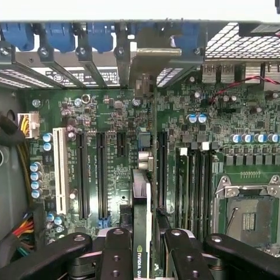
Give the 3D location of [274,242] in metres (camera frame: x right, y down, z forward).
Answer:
(0.148, 0.114, 0.255)

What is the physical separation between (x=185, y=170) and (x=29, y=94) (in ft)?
0.578

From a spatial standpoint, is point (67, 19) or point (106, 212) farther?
point (106, 212)

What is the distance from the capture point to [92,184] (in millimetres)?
237

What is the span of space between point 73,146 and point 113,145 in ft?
0.133

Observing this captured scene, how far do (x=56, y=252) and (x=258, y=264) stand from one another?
7.4 cm

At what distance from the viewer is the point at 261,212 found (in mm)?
250

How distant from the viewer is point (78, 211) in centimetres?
23.6

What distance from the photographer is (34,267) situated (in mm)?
76

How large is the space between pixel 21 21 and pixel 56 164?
0.522ft

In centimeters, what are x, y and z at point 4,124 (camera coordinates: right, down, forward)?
(-10.8, -1.3, 17.9)

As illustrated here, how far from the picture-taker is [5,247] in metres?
0.179

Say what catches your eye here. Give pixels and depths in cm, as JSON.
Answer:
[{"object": "gpu", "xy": [141, 199], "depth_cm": 13.0}, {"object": "green motherboard", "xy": [238, 116], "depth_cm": 24.1}, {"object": "CPU socket", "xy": [249, 216], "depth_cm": 25.0}]

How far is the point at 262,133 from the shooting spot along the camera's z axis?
0.801 ft

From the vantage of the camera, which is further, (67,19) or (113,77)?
(113,77)

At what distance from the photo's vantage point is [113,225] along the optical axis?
243 millimetres

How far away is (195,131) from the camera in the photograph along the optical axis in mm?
240

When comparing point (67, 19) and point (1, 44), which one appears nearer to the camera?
point (67, 19)
